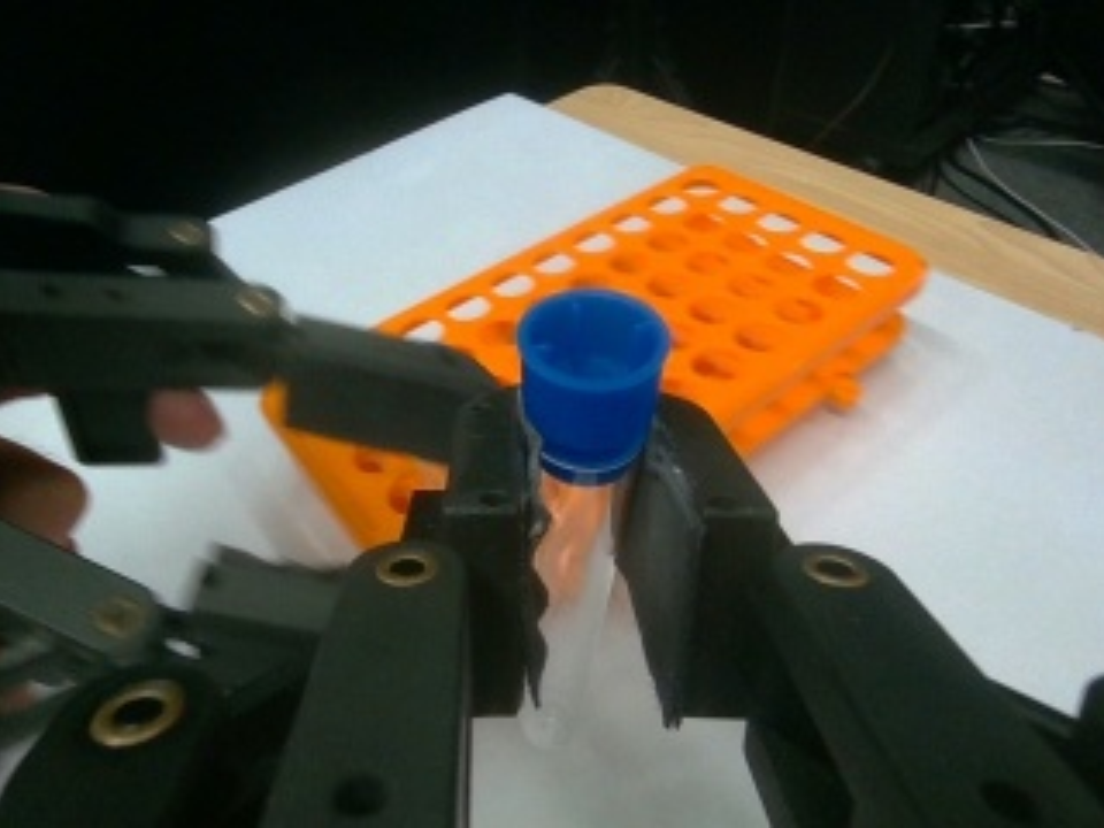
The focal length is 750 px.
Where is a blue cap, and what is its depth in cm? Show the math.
Pixel: (591, 332)
Opposite edges: (593, 291), (593, 481)
Apparent size = 481 - 291 = 190 px
True size ≈ 1.9 cm
Distance from the camera = focal length * true size / apparent size = 750 * 1.9 / 190 = 7.5 cm
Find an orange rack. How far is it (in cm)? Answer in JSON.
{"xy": [774, 284], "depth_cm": 29.4}
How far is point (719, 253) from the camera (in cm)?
31.1
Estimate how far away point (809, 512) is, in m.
0.274
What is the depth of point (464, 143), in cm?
51.5
